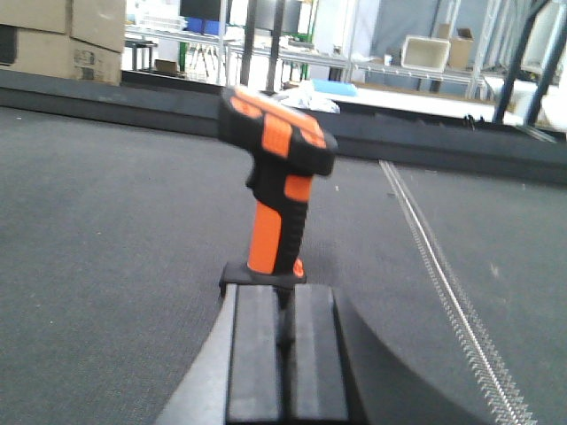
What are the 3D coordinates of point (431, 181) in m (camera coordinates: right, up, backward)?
(0.278, 0.032, -0.824)

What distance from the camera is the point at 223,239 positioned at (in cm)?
51.2

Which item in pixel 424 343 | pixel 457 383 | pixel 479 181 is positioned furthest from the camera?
pixel 479 181

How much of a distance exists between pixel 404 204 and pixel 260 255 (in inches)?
14.51

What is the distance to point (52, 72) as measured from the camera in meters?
0.94

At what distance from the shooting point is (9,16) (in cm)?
90.9

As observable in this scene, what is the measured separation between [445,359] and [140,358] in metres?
0.24

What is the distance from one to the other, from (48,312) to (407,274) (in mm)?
352

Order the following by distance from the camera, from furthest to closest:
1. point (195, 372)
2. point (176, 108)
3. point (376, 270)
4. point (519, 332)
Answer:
point (176, 108) → point (376, 270) → point (519, 332) → point (195, 372)

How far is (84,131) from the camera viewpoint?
0.86 meters

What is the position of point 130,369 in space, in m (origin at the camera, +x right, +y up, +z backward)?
(-0.107, -0.120, -0.309)

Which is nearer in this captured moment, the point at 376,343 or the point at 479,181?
the point at 376,343

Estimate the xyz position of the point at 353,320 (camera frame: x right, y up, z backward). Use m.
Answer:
(0.016, -0.027, -0.098)

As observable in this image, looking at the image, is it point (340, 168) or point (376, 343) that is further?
point (340, 168)

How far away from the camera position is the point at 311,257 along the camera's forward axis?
0.50 m

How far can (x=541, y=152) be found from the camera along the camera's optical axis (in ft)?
2.88

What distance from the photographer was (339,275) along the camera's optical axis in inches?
18.36

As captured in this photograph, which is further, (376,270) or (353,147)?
(353,147)

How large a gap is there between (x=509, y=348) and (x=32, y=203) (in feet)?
1.78

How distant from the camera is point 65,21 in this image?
0.91 metres

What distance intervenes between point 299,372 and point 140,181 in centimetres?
61.2

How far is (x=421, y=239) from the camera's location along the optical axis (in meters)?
0.58

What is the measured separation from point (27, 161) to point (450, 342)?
63.5cm
